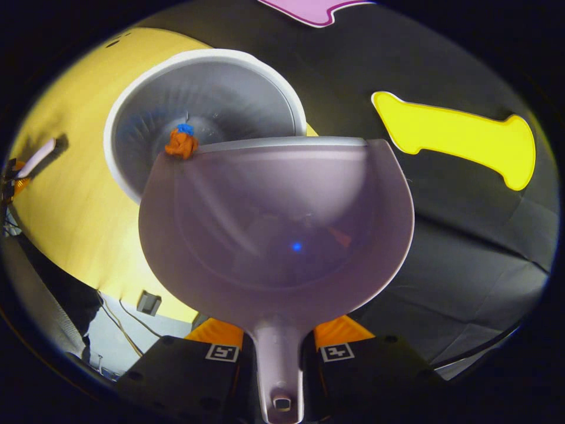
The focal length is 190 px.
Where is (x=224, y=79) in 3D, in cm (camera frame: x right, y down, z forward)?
(-8.1, -21.6, 19.5)

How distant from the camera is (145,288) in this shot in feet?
1.088

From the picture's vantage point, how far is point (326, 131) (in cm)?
41.4

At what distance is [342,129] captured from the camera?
365 mm

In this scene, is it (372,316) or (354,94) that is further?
(372,316)

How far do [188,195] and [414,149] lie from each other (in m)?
0.362

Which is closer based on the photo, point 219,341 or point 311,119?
point 219,341

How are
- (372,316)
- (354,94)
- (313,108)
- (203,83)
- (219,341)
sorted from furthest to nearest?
(372,316) → (313,108) → (354,94) → (203,83) → (219,341)

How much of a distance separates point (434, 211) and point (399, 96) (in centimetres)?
34.8

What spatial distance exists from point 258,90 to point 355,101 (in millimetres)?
168

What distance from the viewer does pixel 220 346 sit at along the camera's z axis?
0.062m

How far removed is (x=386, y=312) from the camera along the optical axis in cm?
45.6

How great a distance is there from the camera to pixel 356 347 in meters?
0.058

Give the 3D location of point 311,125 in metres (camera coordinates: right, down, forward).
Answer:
(0.075, -0.249, 0.429)

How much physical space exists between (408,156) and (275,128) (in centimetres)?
26.1

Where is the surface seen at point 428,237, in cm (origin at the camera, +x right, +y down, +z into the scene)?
(42.1, 7.8, 41.6)

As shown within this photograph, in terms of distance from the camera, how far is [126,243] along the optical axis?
0.305 meters

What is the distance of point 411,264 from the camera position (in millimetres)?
449

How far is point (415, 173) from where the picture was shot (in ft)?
1.066

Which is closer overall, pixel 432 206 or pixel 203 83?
pixel 203 83

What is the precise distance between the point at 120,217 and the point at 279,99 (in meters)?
0.392

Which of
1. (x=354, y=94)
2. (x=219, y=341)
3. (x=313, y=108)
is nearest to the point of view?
(x=219, y=341)

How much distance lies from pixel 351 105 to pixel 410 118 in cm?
11.3
